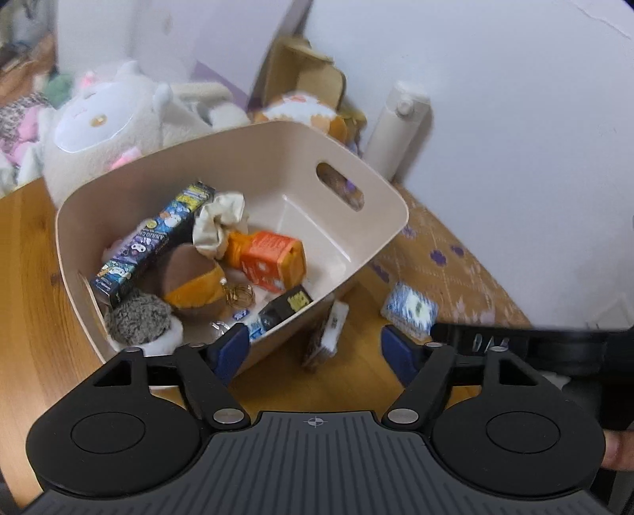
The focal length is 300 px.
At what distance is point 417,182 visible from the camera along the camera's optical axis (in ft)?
1.626

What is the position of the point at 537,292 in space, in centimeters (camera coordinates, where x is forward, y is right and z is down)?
(38.3, 36.2, 5.3)

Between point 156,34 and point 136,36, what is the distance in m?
0.481

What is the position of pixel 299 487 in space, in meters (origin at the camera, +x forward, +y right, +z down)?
(0.040, -0.003, 0.040)

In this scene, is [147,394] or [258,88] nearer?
[147,394]

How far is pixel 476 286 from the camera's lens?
16.34 inches

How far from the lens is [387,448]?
0.050 meters

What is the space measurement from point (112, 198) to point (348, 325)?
0.282 metres

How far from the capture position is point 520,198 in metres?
0.361

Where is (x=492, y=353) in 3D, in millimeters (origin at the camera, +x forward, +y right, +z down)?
(88, 62, 33)

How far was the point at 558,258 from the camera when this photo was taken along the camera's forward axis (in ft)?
1.111

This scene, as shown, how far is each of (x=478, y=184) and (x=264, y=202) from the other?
1.083 ft

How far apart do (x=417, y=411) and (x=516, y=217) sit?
1.428ft

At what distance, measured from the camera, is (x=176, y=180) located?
279 mm

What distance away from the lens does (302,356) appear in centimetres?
28.8

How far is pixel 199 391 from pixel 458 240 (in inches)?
19.33

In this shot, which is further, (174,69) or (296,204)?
(174,69)

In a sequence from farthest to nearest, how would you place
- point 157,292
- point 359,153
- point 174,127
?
point 359,153 > point 174,127 > point 157,292

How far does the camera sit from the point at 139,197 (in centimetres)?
25.4

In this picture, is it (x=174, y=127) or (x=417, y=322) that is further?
(x=417, y=322)

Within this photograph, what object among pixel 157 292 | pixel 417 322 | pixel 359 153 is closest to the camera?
pixel 157 292

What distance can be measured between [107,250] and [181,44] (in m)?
0.947

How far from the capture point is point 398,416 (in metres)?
0.061
